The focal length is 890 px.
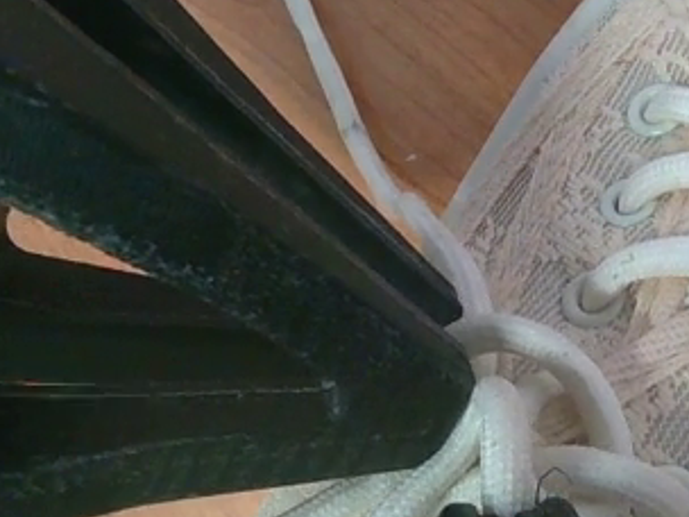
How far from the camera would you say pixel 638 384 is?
111 millimetres

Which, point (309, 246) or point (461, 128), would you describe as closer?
point (309, 246)

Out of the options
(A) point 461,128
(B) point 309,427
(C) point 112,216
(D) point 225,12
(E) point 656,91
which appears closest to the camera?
(C) point 112,216

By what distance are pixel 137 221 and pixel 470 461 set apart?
49mm

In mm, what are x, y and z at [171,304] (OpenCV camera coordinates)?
(-23, 6, 126)

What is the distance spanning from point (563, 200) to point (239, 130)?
51 mm

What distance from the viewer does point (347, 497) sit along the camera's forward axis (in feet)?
0.37

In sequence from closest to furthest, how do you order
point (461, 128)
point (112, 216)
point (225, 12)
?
point (112, 216) < point (461, 128) < point (225, 12)

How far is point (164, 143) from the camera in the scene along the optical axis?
8.0 cm

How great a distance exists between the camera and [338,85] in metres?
0.22

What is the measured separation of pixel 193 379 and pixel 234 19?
147mm

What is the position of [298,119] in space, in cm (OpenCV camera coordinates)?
(-1.1, -3.4, 22.3)

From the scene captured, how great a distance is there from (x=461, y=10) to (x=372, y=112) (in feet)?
0.10

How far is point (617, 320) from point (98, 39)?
7.4 centimetres

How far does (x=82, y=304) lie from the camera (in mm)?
125

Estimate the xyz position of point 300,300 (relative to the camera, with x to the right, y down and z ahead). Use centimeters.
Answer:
(-0.4, 0.4, 9.0)

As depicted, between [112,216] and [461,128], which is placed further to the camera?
[461,128]

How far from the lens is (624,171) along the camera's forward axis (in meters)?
0.13

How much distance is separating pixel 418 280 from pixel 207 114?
0.03 meters

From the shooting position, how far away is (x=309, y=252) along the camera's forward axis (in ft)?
0.30

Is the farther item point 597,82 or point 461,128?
point 461,128

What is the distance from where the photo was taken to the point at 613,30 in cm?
13.6

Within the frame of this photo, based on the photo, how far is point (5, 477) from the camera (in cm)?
9.5
